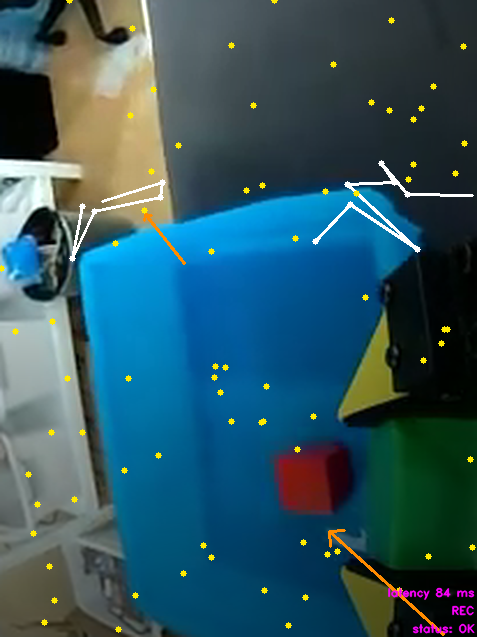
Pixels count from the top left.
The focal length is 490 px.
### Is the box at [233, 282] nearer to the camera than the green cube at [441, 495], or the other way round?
the green cube

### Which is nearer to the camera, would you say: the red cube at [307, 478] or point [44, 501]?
the red cube at [307, 478]

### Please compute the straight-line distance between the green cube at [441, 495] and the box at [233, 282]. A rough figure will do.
20 cm

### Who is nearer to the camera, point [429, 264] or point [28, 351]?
point [429, 264]

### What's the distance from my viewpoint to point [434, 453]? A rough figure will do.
9 cm

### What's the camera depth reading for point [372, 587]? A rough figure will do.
9 cm

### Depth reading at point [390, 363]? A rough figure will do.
9 cm

